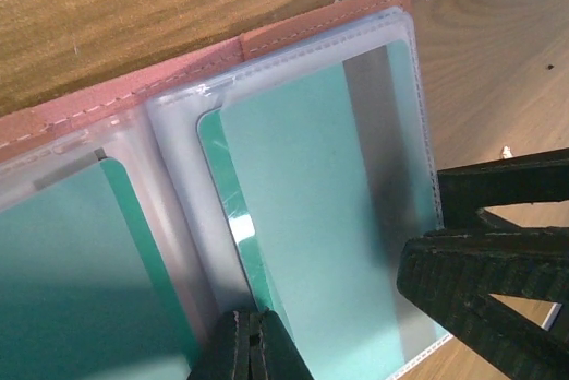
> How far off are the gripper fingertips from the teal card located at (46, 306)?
5 centimetres
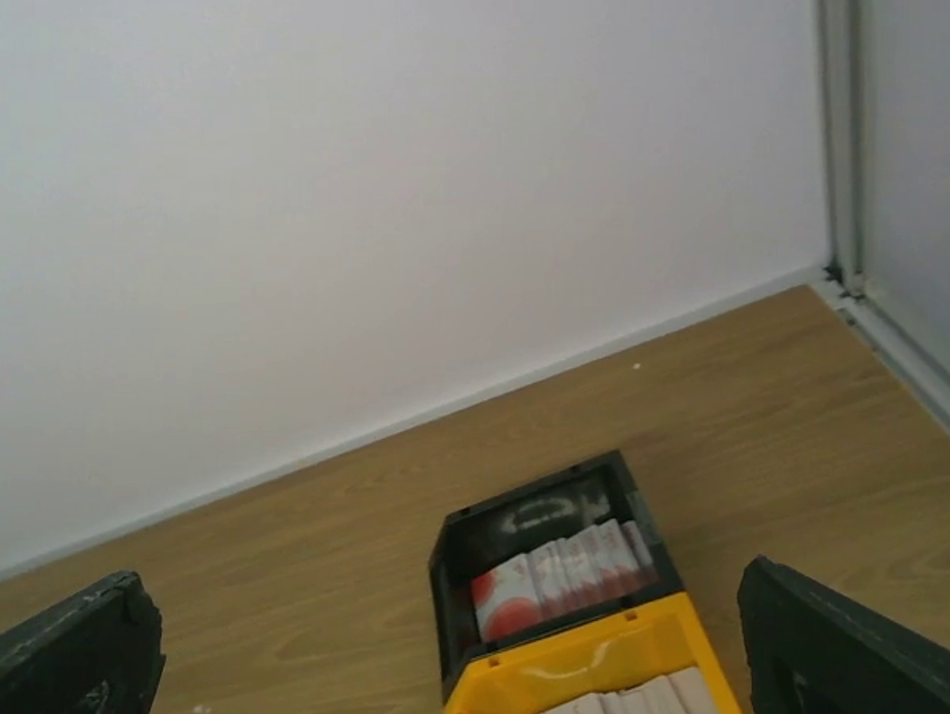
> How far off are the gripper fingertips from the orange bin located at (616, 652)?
33 centimetres
